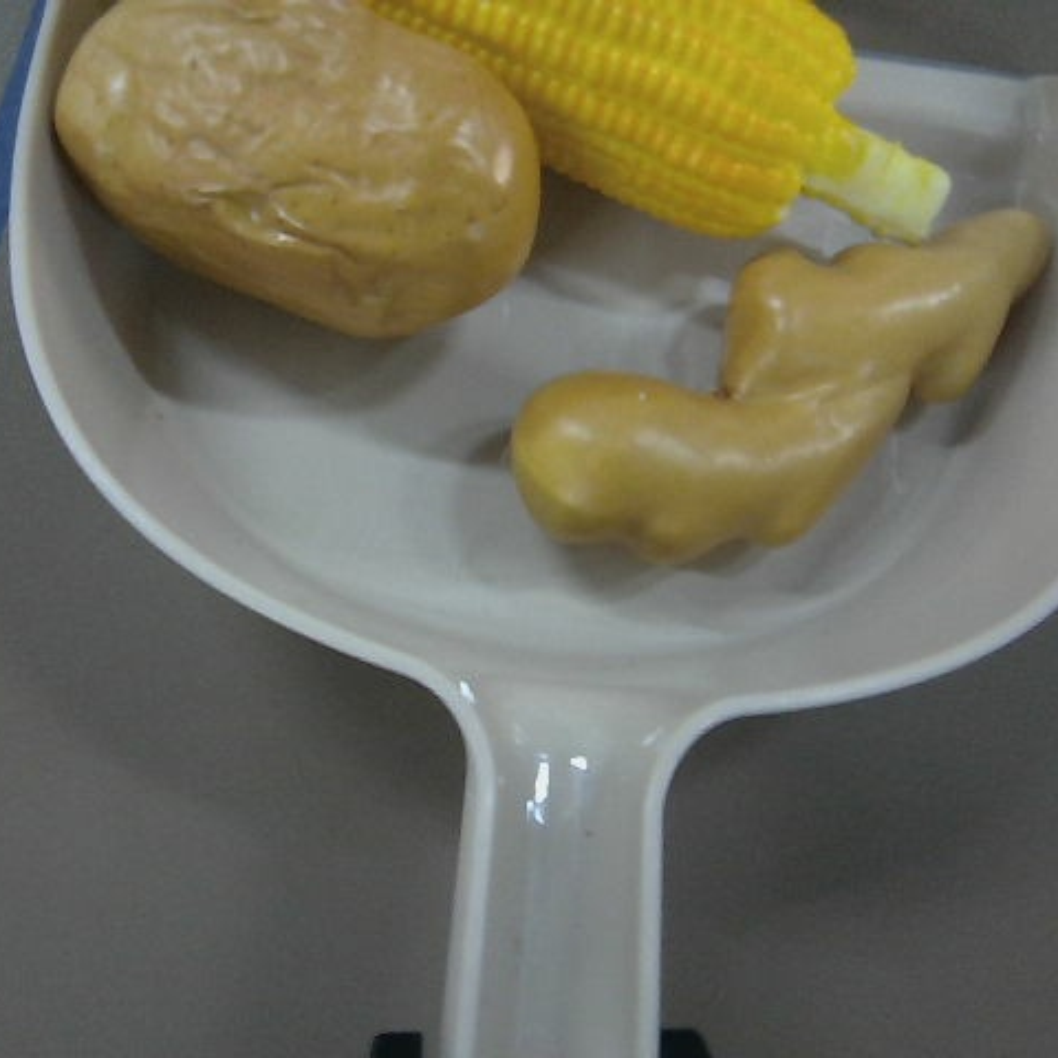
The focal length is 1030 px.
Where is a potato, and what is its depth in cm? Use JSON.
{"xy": [322, 159], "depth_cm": 17.2}
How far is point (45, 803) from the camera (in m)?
0.213
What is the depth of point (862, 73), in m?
0.230
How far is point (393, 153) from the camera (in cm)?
17.3
